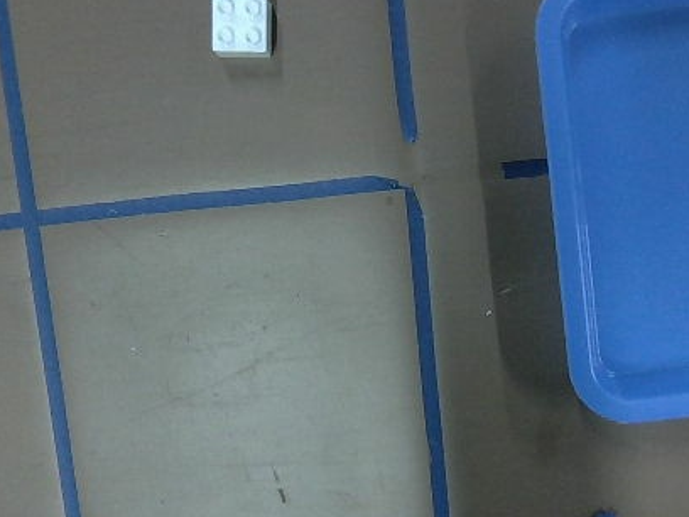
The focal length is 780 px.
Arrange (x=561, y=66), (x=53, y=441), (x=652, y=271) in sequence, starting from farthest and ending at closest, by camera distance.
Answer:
(x=53, y=441) > (x=652, y=271) > (x=561, y=66)

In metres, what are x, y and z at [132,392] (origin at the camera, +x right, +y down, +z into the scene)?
(-0.137, 0.087, 0.509)

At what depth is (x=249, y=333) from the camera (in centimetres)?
50.1

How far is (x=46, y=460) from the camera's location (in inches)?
20.31

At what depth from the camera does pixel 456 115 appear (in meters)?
0.482

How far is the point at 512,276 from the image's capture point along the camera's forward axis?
1.597 ft

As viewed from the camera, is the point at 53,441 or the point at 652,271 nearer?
the point at 652,271

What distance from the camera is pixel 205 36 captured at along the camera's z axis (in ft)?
1.601

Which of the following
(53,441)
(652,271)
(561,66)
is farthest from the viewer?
(53,441)

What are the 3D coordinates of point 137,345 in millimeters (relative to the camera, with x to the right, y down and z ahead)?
(-132, 56, 506)

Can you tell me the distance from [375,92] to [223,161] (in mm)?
103

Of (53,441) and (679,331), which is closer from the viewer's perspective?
(679,331)

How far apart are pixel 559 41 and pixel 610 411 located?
0.712ft

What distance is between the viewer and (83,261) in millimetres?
504

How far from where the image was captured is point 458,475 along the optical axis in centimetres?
49.9

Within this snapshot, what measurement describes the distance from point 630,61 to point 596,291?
140 millimetres

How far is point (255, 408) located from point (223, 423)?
23 millimetres

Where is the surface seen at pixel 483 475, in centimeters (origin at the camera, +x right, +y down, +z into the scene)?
(9.0, 14.1, 49.8)

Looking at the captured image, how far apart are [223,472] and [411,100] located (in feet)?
0.873

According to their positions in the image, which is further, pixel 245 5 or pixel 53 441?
pixel 53 441

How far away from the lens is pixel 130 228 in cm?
50.0

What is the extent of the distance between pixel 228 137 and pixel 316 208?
0.228ft

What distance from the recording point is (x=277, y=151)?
0.491m
